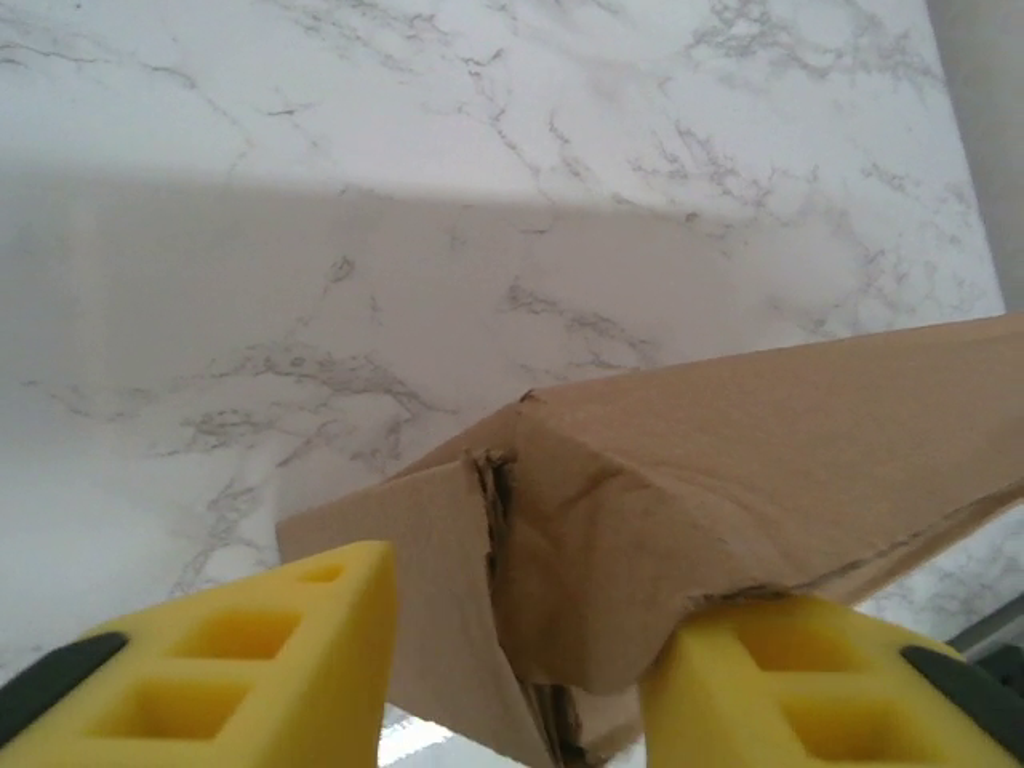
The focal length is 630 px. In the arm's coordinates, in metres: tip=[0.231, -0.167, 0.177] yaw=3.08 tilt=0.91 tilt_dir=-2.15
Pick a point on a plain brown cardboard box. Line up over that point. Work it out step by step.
Plain brown cardboard box: pixel (605, 508)
Where the gripper would land: (516, 576)
Gap right in the picture ≈ 0.003 m
Gap up in the picture ≈ 0.009 m
Picture right, in the arm's axes = (cos(yaw), sin(yaw)) = (cos(3.08), sin(3.08)) = (-0.998, 0.062)
Picture up, in the arm's axes = (-sin(yaw), cos(yaw)) = (-0.062, -0.998)
Move = gap right × picture right + gap up × picture up = 0.003 × (-0.998, 0.062) + 0.009 × (-0.062, -0.998) = (-0.004, -0.009) m
New position = tip + move = (0.231, -0.167) + (-0.004, -0.009) = (0.227, -0.176) m
Length of the move = √((-0.004)² + (-0.009)²) = 0.010 m
Lined up already (within 0.02 m)? 0.010 < 0.02, so yes
